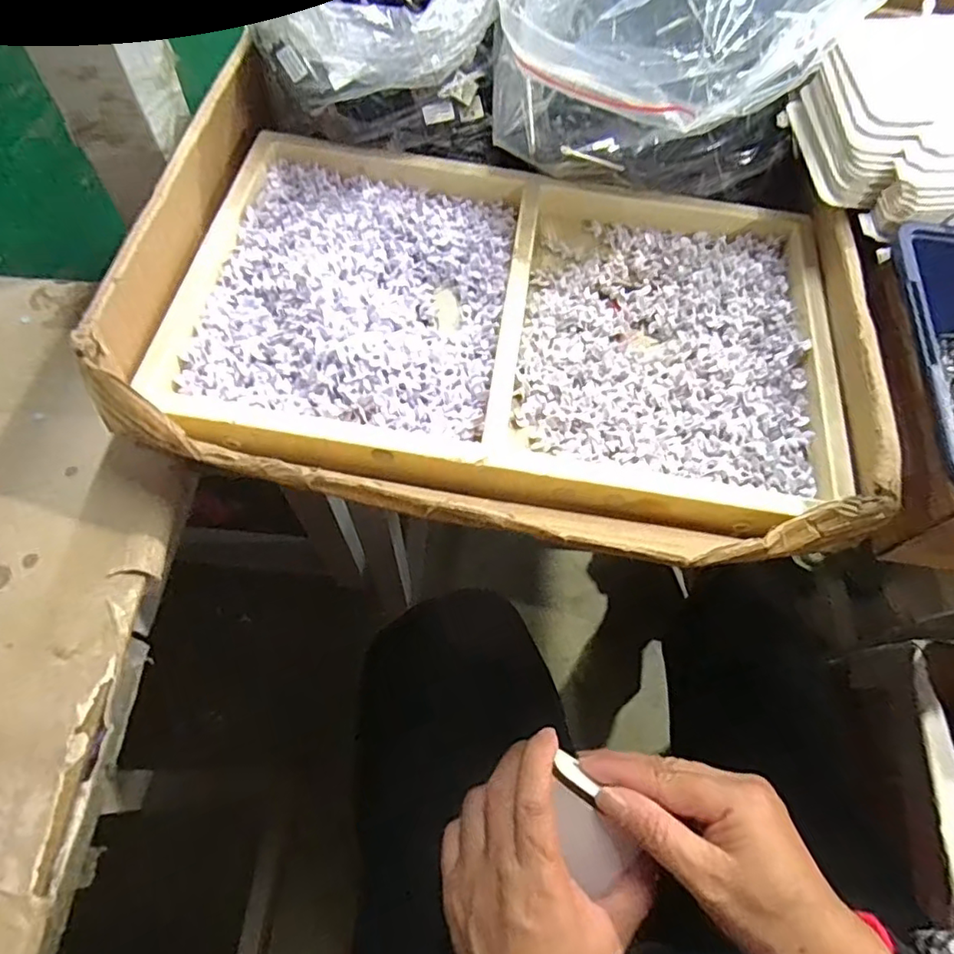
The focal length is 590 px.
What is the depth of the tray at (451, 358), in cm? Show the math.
Opposite edges: (151, 339), (851, 448)
Actual span ≈ 36.2 cm
Apparent span = √((851 − 151)² + (448 − 339)²) = 708 px
Distance = focal length × actual span ÷ apparent span = 590 × 36.2 ÷ 708 = 30.2 cm
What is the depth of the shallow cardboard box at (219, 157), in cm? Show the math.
Opposite edges: (124, 239), (904, 468)
Actual span ≈ 39.9 cm
Apparent span = √((904 − 124)² + (468 − 239)²) = 813 px
Distance = focal length × actual span ÷ apparent span = 590 × 39.9 ÷ 813 = 29.0 cm
